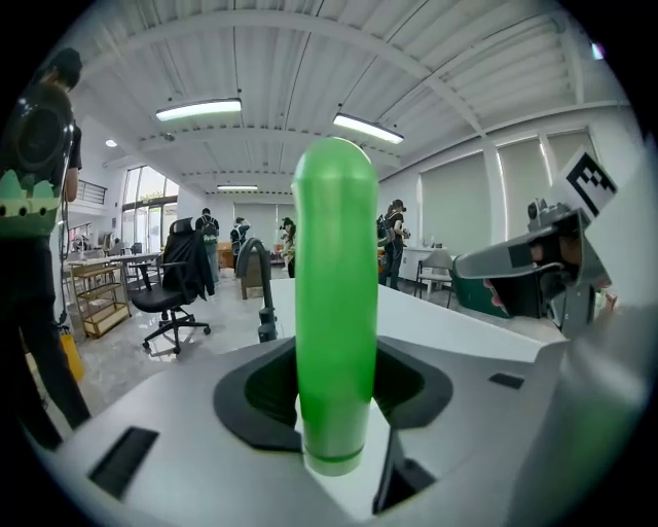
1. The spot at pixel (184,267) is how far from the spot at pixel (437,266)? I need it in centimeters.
296.0cm or so.
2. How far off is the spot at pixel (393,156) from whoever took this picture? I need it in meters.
Somewhere near 2.931m.
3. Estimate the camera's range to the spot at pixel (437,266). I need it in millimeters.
Around 1952mm.
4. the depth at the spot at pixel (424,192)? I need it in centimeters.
295.6cm from the camera.
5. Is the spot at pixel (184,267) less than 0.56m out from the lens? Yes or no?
no
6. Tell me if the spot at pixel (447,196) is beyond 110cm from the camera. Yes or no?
yes
